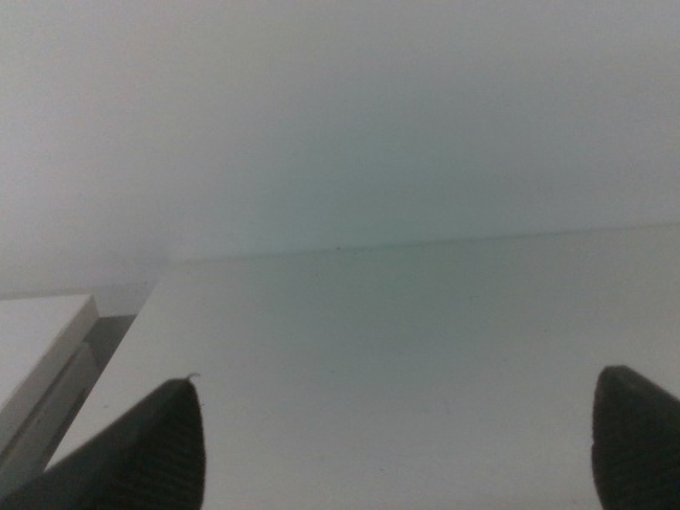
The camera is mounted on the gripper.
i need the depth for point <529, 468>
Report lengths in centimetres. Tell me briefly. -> Roughly 35.8 cm.
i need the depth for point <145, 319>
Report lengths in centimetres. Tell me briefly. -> Roughly 55.9 cm.
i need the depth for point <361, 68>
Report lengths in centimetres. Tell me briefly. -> Roughly 57.0 cm.
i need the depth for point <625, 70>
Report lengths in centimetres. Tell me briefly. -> Roughly 56.2 cm.
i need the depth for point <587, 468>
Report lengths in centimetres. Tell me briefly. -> Roughly 35.3 cm.
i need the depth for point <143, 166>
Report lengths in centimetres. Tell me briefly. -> Roughly 61.8 cm.
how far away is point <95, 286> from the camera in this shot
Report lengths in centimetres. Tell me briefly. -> Roughly 67.8 cm.
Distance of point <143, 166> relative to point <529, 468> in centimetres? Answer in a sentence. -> It comes to 44.0 cm.
